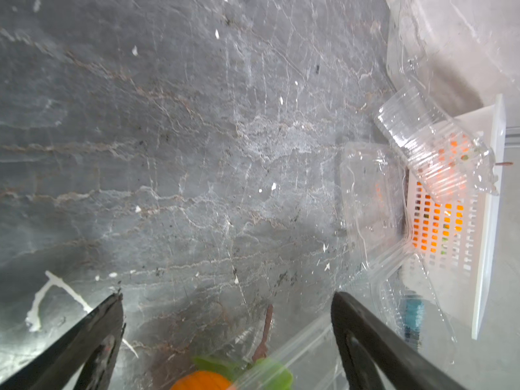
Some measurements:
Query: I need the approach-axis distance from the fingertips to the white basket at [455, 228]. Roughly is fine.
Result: 8 inches
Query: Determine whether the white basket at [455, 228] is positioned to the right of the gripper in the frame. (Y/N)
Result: Y
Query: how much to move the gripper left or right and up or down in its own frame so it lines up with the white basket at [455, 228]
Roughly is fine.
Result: 14 inches right, 5 inches down
